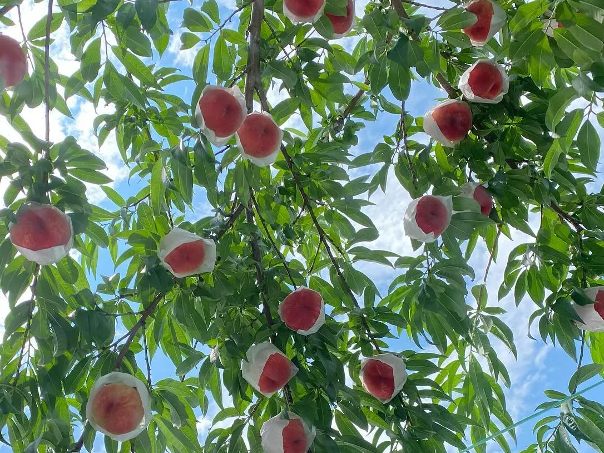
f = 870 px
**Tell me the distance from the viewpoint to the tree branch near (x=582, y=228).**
about 1.30 meters

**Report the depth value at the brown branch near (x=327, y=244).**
about 1.27 meters

